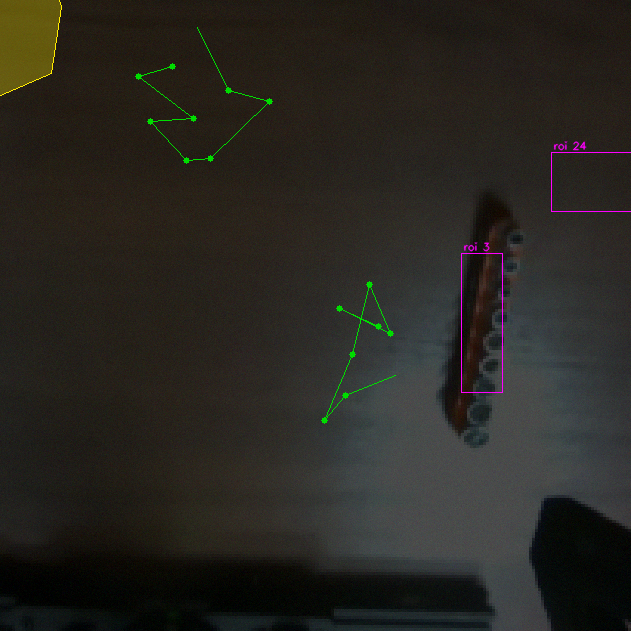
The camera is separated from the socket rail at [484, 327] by 0.278 metres.
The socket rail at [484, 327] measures 0.025 metres across.
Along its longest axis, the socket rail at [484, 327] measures 0.120 metres.
